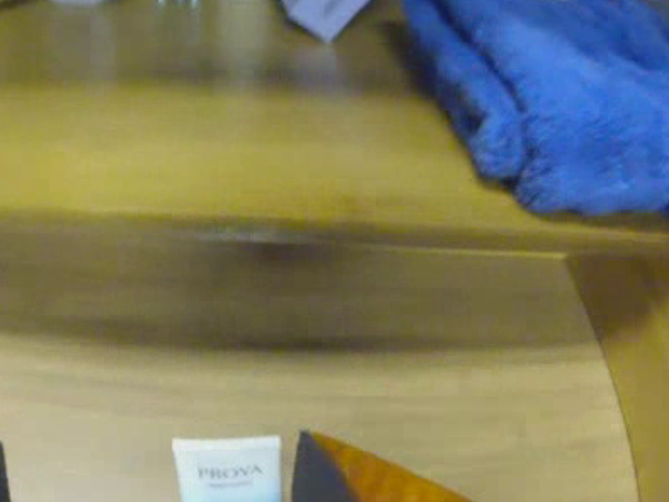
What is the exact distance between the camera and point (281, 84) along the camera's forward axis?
0.28 metres

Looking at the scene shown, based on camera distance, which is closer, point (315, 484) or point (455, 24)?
point (315, 484)

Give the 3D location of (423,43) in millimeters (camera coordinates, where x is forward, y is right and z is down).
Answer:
(281, 55, -125)

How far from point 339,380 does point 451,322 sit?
3.60 inches

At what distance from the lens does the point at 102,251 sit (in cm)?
31.6

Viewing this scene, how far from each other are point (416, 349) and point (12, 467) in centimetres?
22.4

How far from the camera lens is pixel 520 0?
10.63 inches

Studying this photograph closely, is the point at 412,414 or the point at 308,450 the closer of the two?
the point at 308,450

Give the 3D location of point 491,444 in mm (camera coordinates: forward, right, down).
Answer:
(279, 92, 116)

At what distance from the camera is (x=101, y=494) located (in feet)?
0.69

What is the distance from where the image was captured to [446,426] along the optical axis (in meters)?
0.28

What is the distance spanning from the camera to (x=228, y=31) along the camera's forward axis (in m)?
0.34

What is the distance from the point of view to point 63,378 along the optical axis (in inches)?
9.71

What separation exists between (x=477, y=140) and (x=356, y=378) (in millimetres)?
151

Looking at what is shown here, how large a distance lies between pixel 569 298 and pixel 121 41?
36.5 cm

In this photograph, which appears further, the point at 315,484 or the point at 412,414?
the point at 412,414

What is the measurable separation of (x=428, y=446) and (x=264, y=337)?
0.366 ft

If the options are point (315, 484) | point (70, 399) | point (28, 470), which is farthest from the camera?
point (70, 399)

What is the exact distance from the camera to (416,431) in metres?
0.28

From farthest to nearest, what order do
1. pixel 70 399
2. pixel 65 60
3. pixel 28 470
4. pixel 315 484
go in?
pixel 65 60
pixel 70 399
pixel 28 470
pixel 315 484

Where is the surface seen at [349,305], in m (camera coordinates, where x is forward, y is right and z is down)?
(0.331, 0.010, 0.037)

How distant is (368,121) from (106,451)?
0.709 ft

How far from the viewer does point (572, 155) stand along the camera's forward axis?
0.21 m
